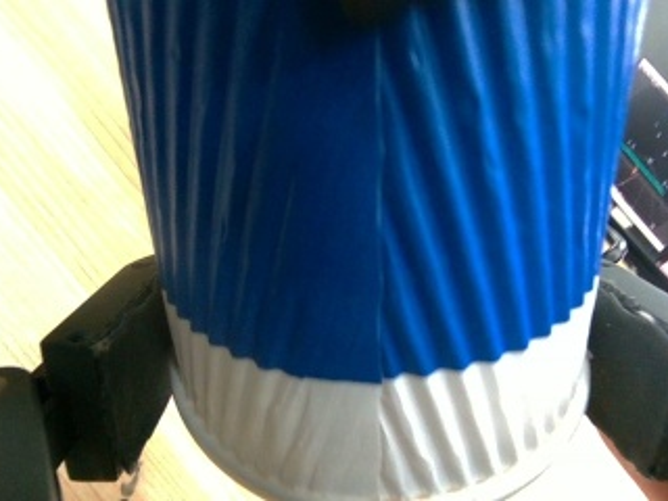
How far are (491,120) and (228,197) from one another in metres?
0.03

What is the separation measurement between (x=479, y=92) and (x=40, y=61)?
0.24 meters

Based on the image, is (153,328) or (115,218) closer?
(153,328)

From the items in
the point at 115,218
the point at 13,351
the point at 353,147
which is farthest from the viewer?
the point at 115,218

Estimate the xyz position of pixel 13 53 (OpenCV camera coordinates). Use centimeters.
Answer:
(-14.4, -8.9, 20.0)

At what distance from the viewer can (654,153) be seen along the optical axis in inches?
62.77

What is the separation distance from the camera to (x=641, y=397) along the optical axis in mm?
72

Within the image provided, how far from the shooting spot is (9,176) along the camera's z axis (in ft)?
0.52

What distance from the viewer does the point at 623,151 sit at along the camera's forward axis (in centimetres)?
162.6

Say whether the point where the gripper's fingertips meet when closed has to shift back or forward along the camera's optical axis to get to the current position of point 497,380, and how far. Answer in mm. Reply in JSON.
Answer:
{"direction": "back", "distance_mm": 56}

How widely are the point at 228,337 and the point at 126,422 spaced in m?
0.03

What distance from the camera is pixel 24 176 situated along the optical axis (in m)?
0.16

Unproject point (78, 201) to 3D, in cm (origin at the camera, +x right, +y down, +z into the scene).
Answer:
(-9.9, -1.9, 17.3)

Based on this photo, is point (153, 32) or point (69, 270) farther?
point (69, 270)

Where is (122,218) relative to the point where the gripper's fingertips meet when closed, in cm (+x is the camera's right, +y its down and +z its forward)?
(-9.3, -2.0, 7.1)

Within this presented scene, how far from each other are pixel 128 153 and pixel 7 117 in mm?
49

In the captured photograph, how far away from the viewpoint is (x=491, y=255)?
0.164ft

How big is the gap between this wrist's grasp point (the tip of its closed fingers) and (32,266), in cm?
10.7

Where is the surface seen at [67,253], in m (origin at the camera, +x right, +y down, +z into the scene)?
(-0.092, 0.001, 0.154)

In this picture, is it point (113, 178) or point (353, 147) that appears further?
point (113, 178)

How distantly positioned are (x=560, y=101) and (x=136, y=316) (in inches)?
2.52

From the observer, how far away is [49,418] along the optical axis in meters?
0.06

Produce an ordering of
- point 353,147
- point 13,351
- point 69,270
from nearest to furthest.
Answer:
point 353,147
point 13,351
point 69,270

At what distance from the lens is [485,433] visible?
0.193 feet

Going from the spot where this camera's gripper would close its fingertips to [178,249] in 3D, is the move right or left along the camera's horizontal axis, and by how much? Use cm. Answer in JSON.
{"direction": "left", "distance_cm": 2.7}

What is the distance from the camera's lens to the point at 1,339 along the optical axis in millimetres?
122

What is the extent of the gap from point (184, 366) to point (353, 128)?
0.151 ft
